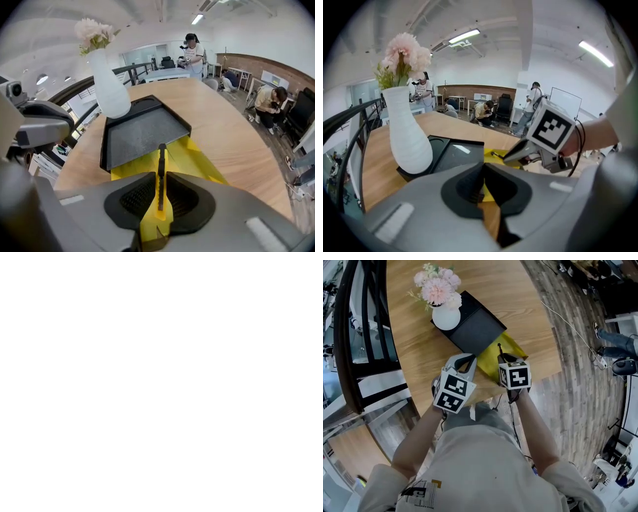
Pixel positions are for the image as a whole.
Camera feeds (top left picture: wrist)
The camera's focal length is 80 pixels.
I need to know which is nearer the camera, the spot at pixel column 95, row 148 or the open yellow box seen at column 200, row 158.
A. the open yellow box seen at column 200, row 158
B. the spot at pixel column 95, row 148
A
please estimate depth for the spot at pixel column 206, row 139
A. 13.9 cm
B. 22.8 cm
B
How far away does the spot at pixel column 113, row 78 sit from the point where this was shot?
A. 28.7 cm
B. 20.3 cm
B
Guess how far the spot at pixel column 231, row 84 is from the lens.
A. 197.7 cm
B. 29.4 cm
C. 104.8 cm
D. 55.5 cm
A
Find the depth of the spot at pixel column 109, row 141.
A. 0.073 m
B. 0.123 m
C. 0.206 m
C
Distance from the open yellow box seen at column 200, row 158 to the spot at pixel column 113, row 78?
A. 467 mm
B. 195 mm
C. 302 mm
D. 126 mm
C
